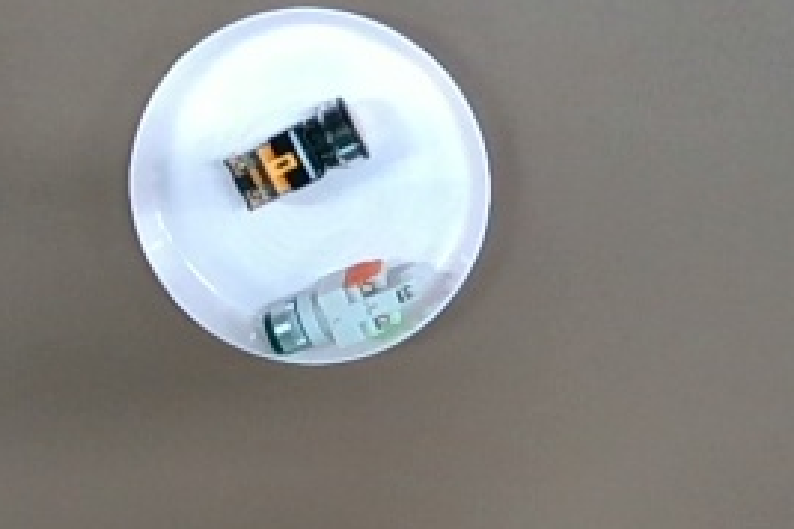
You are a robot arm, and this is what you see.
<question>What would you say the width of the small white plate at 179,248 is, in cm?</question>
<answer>18.5 cm</answer>
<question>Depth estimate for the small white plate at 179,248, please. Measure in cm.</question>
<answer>60.3 cm</answer>
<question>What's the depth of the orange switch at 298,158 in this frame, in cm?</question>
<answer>56.0 cm</answer>
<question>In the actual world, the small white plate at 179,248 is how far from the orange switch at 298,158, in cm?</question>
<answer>8.9 cm</answer>
